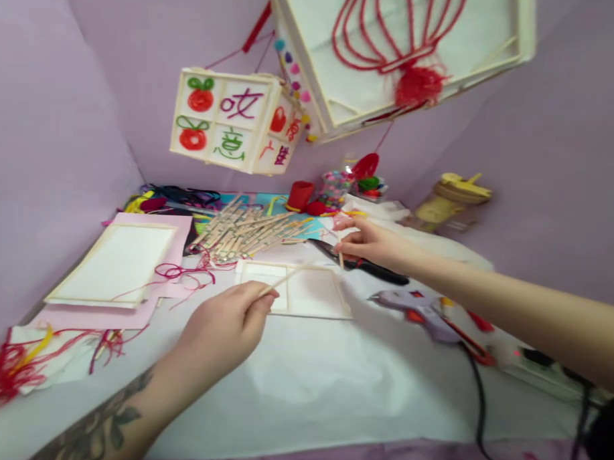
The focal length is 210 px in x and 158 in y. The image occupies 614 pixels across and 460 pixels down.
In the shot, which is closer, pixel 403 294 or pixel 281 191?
pixel 403 294

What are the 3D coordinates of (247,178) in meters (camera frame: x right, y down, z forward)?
(-0.175, -0.203, 0.590)

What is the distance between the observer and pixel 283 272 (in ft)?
1.308

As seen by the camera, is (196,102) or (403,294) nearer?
(196,102)

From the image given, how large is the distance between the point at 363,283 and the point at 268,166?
0.330 meters

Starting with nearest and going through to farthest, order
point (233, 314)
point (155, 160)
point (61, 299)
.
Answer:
point (233, 314)
point (61, 299)
point (155, 160)

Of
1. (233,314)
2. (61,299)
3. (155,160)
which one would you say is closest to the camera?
(233,314)

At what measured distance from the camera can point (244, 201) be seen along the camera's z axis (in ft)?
1.830

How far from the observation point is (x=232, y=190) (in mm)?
574

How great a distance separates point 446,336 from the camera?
0.374 m

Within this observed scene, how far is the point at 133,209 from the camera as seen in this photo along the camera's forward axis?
41.9 centimetres

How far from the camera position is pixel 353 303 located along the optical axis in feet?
1.259

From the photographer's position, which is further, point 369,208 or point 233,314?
point 369,208

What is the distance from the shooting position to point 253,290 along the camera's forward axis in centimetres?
20.4

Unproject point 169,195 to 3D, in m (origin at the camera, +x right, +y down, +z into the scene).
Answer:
(-0.365, -0.123, 0.494)

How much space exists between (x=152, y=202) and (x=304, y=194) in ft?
1.245

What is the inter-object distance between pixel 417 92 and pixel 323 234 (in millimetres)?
352

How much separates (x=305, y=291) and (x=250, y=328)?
193mm

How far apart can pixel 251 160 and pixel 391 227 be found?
0.420 metres

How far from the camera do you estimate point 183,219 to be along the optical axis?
42.0 cm

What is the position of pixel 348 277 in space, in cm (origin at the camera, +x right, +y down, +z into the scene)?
(7.2, 12.0, 42.8)

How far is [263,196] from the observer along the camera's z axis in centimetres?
61.8

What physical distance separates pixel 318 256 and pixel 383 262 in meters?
0.162
